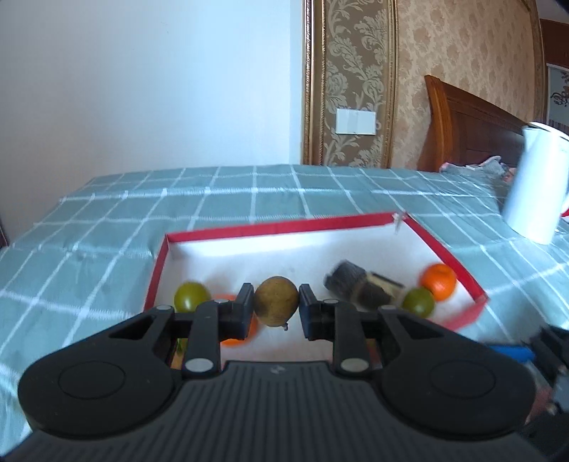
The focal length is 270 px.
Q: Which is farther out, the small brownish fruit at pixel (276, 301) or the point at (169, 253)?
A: Looks like the point at (169, 253).
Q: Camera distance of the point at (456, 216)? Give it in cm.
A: It's 42.6 centimeters away.
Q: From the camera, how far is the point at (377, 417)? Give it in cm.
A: 4.1 centimeters from the camera.
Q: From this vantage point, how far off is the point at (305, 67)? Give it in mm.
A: Roughly 720 millimeters.
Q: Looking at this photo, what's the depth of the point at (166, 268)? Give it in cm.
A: The camera is 27.0 centimeters from the point at (166, 268).
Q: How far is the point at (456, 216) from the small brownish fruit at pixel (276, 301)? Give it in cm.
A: Approximately 45.0 centimeters.
